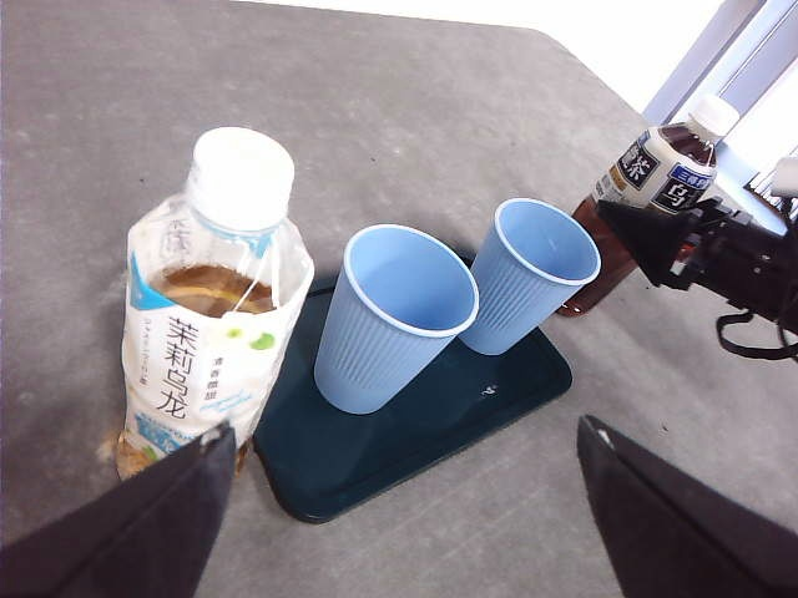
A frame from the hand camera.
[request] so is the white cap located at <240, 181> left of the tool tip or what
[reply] yes
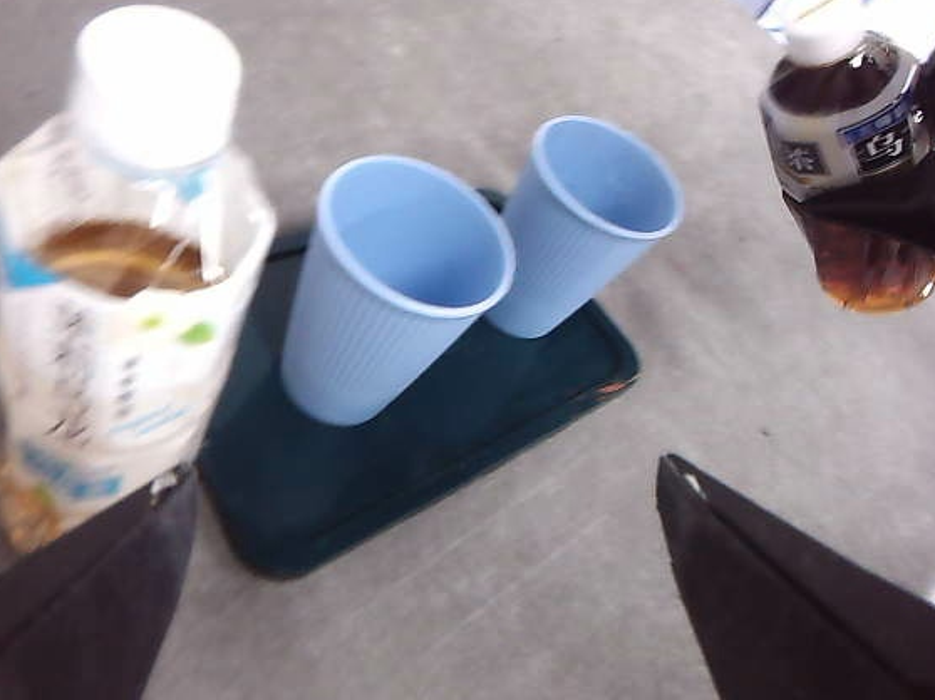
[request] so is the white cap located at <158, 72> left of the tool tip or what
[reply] yes
